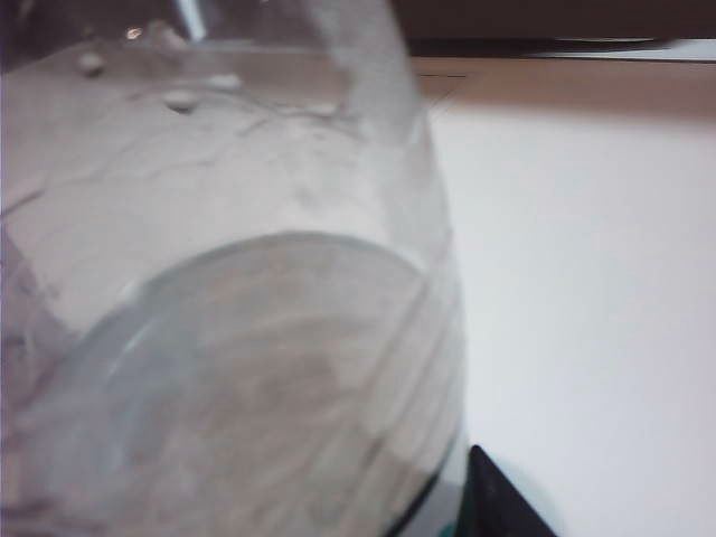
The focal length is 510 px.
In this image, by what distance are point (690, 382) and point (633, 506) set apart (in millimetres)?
58

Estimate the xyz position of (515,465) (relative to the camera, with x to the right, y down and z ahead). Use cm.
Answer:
(5.4, 7.1, 18.3)

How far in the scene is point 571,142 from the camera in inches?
13.53

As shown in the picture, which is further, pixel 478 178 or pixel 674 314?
pixel 478 178

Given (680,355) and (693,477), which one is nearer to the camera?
(693,477)

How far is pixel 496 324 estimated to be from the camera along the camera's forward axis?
23.5 centimetres

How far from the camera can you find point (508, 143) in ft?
1.181

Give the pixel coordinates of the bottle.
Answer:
[225,337]

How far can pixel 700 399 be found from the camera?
18.7 centimetres

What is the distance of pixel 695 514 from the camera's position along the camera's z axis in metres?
0.158

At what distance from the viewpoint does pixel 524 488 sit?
176 mm

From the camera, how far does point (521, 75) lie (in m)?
0.448

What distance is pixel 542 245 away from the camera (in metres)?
0.270

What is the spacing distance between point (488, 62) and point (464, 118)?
119mm

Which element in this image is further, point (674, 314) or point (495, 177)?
point (495, 177)

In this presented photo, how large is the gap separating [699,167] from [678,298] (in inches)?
4.43

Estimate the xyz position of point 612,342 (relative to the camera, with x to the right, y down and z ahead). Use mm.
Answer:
(104, 32, 214)

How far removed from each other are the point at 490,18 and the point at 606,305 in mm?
333
